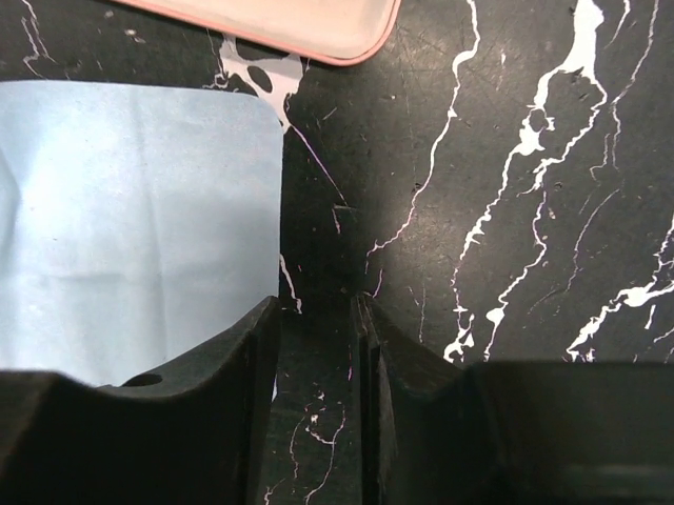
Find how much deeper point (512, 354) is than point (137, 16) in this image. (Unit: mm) 46
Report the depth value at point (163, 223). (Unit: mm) 155
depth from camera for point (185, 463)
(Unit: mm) 57
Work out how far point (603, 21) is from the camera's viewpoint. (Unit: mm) 128
